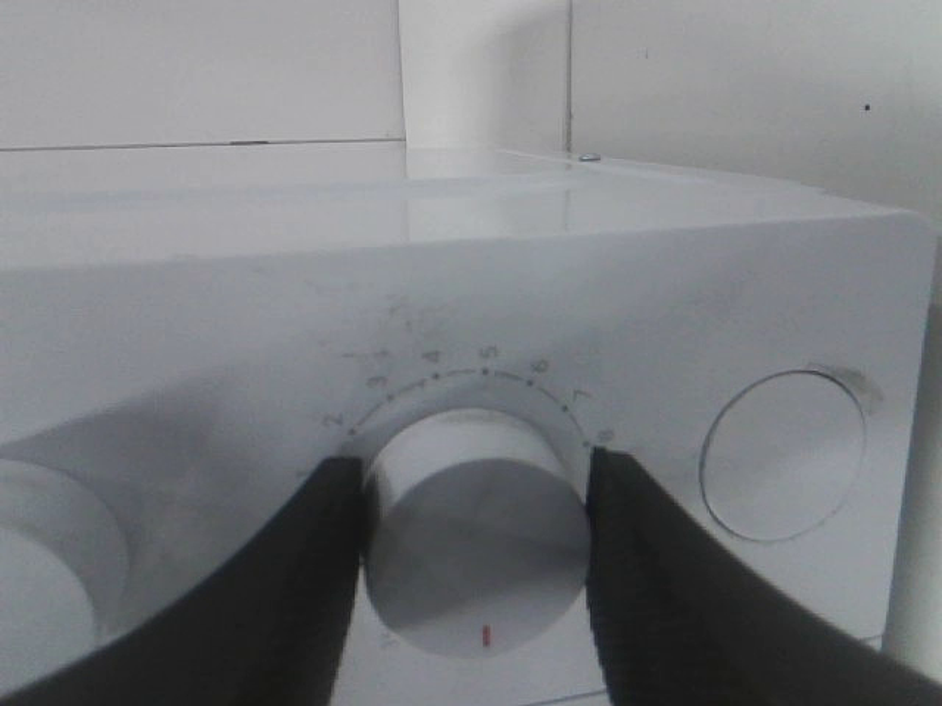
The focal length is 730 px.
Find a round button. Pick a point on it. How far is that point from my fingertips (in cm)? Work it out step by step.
Where the fingertips would meet: at (472, 514), depth: about 12.0 cm
Round button: at (780, 458), depth: about 14.4 cm
Ahead = object depth - fingertip depth = 14.4 - 12.0 = 2.4 cm
Right of the fingertips: about 6.0 cm
Down from the fingertips: about -0.5 cm
Total distance = sqrt(ahead^2 + right^2 + down^2) = sqrt(2.4^2 + 6.0^2 + (-0.5)^2) = 6.5 cm
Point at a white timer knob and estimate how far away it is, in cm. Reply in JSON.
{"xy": [468, 565], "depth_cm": 11.5}
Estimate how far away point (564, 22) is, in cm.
38.0
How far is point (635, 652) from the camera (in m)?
0.094
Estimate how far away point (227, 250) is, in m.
0.119
